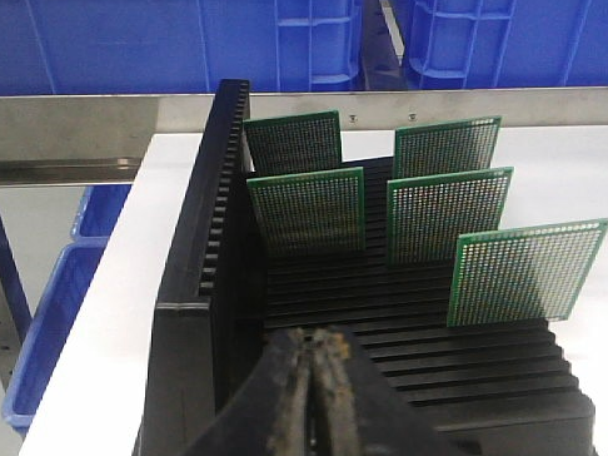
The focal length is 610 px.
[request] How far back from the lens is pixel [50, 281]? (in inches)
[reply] The camera is 36.2 inches from pixel [50, 281].
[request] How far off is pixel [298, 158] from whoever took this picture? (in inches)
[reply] It's roughly 15.9 inches from the lens.
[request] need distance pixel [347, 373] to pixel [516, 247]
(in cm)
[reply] I'd say 17.7 centimeters.
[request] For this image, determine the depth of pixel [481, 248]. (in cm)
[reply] I'd say 25.5 centimeters.
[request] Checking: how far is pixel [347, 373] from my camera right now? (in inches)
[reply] Roughly 4.0 inches from the viewpoint.
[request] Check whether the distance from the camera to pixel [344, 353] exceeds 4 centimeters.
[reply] Yes.
